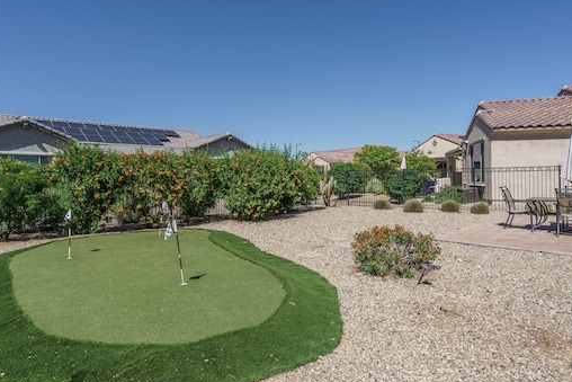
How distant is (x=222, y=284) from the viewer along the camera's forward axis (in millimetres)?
5410

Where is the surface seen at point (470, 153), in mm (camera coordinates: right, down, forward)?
(10285, -2093, 20331)

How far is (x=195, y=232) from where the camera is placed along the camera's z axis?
1037 centimetres

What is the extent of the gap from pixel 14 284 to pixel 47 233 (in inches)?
243

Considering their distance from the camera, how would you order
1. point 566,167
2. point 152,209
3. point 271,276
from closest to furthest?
point 271,276 → point 566,167 → point 152,209

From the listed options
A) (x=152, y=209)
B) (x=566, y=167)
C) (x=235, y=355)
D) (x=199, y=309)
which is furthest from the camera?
(x=152, y=209)

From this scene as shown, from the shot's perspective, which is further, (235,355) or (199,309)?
(199,309)

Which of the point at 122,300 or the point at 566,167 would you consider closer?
the point at 122,300

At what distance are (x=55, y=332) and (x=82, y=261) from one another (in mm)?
3132

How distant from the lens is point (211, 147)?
30.0 metres

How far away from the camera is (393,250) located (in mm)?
6636

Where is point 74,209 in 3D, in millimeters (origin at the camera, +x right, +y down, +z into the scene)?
(-6127, 517, 10434)

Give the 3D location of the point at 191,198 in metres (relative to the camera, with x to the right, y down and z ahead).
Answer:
(-3.29, 0.27, 12.63)

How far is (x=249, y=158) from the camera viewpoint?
1333 cm

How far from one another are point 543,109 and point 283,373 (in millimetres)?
18359

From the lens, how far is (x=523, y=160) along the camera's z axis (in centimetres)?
1542

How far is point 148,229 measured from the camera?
456 inches

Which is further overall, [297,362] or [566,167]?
[566,167]

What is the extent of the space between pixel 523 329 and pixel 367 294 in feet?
6.56

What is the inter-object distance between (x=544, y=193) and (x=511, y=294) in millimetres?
12068

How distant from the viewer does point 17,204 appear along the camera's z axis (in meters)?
9.44

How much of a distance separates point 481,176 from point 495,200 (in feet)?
7.38

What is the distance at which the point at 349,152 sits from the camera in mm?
57245
